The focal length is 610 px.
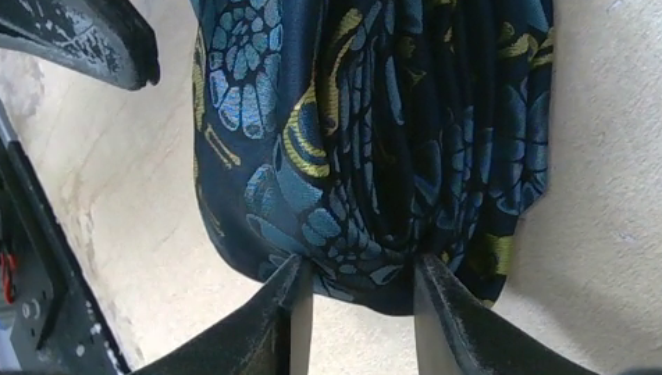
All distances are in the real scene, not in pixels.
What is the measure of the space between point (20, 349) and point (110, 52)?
1.361 feet

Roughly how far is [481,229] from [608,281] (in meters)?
0.03

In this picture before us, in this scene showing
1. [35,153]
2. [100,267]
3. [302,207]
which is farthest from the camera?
[35,153]

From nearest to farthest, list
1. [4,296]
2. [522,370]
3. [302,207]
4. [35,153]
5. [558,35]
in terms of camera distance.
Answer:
[522,370] < [302,207] < [558,35] < [35,153] < [4,296]

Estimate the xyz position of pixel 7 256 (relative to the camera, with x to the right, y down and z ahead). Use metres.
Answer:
(-0.222, 0.048, 0.428)

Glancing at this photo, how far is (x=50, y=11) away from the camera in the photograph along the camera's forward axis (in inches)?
4.62

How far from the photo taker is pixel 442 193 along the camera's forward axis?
14.5 cm

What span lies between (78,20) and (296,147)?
0.05m

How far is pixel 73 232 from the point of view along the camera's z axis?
38.8 cm

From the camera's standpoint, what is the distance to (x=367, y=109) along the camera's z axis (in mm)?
126

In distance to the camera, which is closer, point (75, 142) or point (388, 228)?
point (388, 228)

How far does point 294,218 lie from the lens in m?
0.13

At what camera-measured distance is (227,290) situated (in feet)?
0.88

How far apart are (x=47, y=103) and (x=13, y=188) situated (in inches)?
2.94

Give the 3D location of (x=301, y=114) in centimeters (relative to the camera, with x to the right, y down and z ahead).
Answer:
(-0.6, -1.4, 11.7)

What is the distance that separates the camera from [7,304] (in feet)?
1.51

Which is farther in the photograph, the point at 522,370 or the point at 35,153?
the point at 35,153

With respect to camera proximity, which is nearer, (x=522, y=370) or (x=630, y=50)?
(x=522, y=370)

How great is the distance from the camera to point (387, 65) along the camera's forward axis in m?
0.13

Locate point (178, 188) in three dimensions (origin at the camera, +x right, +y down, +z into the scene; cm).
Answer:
(-7.1, 0.1, 29.0)

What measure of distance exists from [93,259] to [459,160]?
0.29 metres

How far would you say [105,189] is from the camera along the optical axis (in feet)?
1.14

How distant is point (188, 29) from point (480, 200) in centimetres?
17.5
